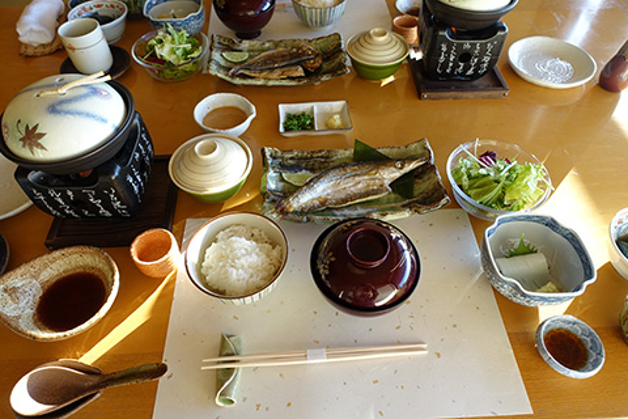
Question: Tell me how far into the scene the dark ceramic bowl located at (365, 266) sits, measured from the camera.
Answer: It's 48.4 cm away.

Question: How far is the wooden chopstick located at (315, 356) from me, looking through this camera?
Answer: The wooden chopstick located at (315, 356) sits about 50.8 cm away.

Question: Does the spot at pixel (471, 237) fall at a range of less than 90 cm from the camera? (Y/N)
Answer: Y.

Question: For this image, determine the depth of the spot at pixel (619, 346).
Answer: 52.8 cm or so.

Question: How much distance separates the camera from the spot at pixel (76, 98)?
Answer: Roughly 51.5 cm from the viewpoint.

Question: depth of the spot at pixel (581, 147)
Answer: The spot at pixel (581, 147) sits about 72.1 cm away.

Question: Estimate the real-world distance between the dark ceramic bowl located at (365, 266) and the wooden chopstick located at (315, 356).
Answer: Around 11.5 cm.

